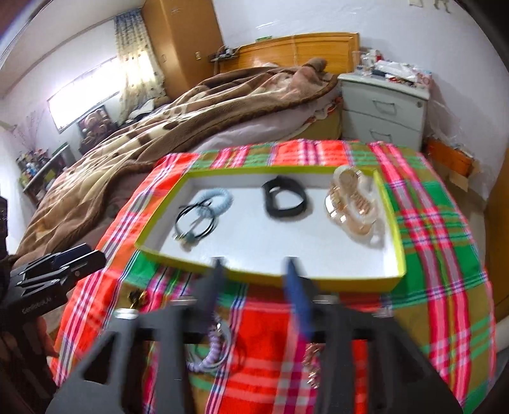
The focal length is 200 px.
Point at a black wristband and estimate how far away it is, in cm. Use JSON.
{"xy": [285, 183], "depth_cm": 25.3}
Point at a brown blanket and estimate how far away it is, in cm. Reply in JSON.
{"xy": [241, 104], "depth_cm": 59.5}
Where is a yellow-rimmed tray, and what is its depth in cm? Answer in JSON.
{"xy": [253, 243], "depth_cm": 21.1}
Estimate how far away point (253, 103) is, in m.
0.60
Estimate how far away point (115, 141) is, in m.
0.90
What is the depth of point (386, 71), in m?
0.57
